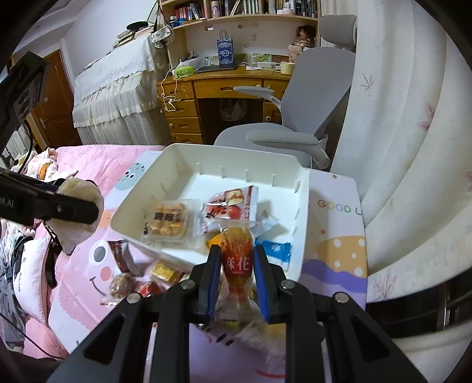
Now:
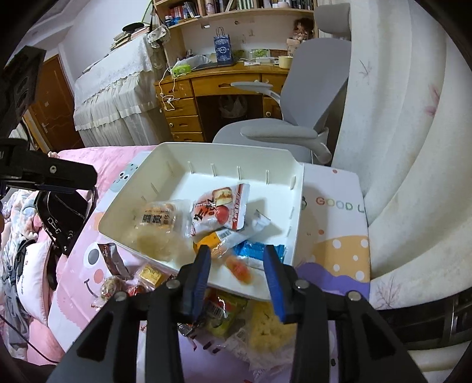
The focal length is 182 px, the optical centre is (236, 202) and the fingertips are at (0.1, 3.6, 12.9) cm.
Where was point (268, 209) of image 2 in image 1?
[274, 210]
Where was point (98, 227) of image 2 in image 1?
[110, 224]
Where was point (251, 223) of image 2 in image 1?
[261, 222]
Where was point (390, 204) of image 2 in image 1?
[386, 205]
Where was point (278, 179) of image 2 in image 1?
[283, 182]
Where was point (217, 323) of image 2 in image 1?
[231, 316]
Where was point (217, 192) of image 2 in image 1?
[229, 193]
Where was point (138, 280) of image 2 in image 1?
[149, 277]
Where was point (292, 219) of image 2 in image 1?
[297, 219]
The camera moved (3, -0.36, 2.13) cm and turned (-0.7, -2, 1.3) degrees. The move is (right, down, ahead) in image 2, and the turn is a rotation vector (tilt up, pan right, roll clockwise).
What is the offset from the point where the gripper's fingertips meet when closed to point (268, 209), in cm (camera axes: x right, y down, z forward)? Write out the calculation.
In image 1: (274, 210)
Lens distortion: small
Corrected for the turn = (274, 210) rotated by (0.7, 2, -1.3) degrees = (281, 207)
Shift in x = 281 − 268 = 13 px
Pixels from centre = 281 − 236 = 45 px
Depth = (focal length × move right − pixels from centre × move ahead) ÷ shift = (182 × 3 − 45 × 2.13) ÷ 13 = (546 − 95.85) ÷ 13 = 450.15 ÷ 13 = 34.6 cm
Right of the camera = (x − centre x) × depth ÷ focal length = (268 − 236) × 34.6 ÷ 182 = 6.1 cm
Down from the camera = (y − centre y) × depth ÷ focal length = (209 − 202) × 34.6 ÷ 182 = 1.3 cm
Offset = (right, down, depth) − fingertips = (6.1, 1.3, 34.6) − (0.1, 3.6, 12.9) = (6.0, -2.3, 21.7) cm
Is that point where the fingertips would close? no
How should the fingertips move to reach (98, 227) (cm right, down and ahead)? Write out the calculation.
In image 1: (110, 224)
Lens distortion: too large to triangulate
Estimated depth ≈ 24.6 cm
Right of the camera ≈ -24.1 cm
Down from the camera ≈ 4.3 cm
Offset = (right, down, depth) − fingertips = (-24.1, 4.3, 24.6) − (0.1, 3.6, 12.9) = (-24.2, 0.7, 11.7) cm
Is that point where the fingertips would close? no
